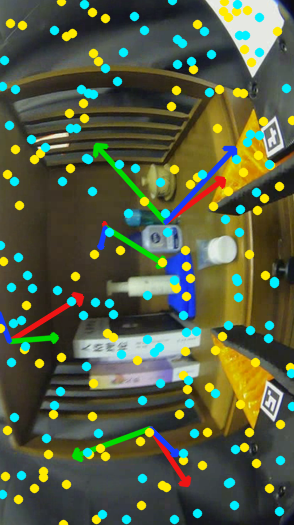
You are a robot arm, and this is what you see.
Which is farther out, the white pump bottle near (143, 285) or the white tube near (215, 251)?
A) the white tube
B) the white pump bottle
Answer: B)
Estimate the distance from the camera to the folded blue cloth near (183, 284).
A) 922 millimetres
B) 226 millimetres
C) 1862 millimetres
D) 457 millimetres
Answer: D)
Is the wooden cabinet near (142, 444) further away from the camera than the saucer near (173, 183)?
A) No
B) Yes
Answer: A)
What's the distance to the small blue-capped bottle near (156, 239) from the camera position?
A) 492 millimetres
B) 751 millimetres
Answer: A)
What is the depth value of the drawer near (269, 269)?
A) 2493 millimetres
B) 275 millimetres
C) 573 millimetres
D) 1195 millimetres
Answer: B)
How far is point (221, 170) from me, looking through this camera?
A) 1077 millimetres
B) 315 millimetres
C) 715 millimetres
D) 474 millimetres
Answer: B)
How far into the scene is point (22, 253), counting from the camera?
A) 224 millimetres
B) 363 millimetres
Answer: B)
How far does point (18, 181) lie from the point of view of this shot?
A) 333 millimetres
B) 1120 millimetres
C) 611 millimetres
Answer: A)
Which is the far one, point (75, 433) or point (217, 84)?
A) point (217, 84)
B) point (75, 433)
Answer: B)
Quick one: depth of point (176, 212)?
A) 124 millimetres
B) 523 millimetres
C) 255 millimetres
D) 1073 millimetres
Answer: B)
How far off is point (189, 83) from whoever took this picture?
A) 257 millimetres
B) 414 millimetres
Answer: A)
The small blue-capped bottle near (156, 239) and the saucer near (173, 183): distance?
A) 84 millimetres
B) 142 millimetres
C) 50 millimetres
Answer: B)
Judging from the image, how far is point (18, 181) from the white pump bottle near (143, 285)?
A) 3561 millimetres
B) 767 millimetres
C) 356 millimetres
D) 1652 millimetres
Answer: C)
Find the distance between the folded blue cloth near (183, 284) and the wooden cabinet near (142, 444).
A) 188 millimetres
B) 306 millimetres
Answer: B)
